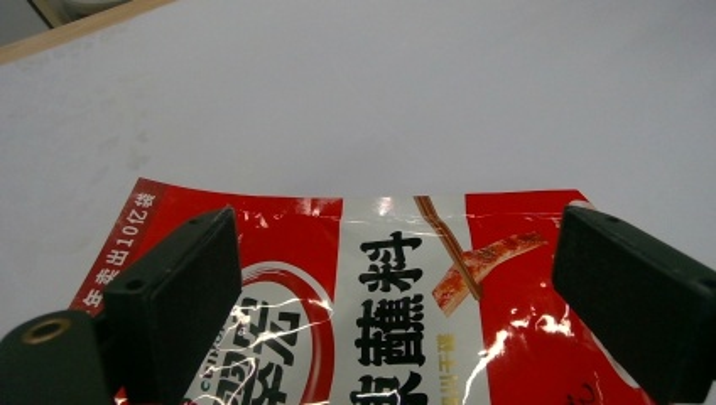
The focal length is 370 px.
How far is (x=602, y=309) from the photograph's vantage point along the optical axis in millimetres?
80

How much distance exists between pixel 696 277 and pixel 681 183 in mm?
159

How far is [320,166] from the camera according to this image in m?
0.206

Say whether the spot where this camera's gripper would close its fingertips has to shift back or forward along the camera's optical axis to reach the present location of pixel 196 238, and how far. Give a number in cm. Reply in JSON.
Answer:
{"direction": "back", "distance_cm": 3.5}

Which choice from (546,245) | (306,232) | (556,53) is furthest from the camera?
(556,53)

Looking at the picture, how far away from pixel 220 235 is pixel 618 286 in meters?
0.087

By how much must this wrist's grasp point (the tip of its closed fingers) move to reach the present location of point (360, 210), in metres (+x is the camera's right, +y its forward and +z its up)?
(-0.009, 0.063, 0.004)

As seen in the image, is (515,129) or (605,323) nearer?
(605,323)

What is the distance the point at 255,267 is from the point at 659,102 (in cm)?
24.6

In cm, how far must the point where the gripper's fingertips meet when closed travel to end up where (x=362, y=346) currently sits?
5.5

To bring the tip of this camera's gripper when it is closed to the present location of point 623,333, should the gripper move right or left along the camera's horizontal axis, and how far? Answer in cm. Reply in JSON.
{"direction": "right", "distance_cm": 4.5}

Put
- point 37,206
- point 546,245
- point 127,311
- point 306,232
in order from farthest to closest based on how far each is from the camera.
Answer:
point 37,206 > point 306,232 > point 546,245 > point 127,311

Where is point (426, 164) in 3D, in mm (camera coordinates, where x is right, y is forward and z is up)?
(37, 200, 21)

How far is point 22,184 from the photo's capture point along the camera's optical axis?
21.5 centimetres

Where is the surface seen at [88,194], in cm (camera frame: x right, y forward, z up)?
(-15.3, 20.7, 0.4)

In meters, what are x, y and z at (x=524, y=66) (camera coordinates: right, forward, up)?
(0.110, 0.243, 0.091)

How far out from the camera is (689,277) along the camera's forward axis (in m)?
0.062

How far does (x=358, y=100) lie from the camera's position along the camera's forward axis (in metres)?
0.235

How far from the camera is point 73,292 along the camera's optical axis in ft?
0.564

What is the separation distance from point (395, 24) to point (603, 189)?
0.192m

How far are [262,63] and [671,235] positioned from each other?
0.263m

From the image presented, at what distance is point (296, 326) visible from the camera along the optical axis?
0.149 metres

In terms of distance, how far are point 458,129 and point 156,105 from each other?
0.201m

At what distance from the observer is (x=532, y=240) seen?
0.491 ft

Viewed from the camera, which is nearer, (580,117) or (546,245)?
(546,245)

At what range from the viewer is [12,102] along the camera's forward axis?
263 mm

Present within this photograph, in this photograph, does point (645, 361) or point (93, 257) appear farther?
point (93, 257)
